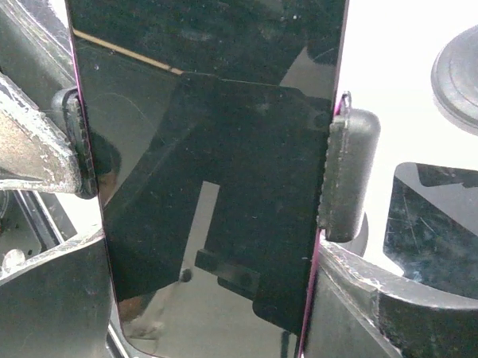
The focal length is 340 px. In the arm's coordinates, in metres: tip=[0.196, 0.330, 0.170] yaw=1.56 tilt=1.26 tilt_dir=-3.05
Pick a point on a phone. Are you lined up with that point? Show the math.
Phone: pixel (207, 75)
Spot straight below the gripper: (204, 231)
Gap right in the picture ≈ 0.028 m
Gap up in the picture ≈ 0.016 m
Picture right, in the arm's axes = (cos(yaw), sin(yaw)) = (cos(1.56), sin(1.56)) = (0.011, 1.000)
Picture up, in the arm's axes = (-sin(yaw), cos(yaw)) = (-1.000, 0.011)
Move = gap right × picture right + gap up × picture up = 0.028 × (0.011, 1.000) + 0.016 × (-1.000, 0.011) = (-0.016, 0.028) m
New position = tip + move = (0.196, 0.330) + (-0.016, 0.028) = (0.180, 0.358) m
Length of the move = √((-0.016)² + 0.028²) = 0.032 m
Lined up (within 0.02 m)? 0.032 ≥ 0.02, so no
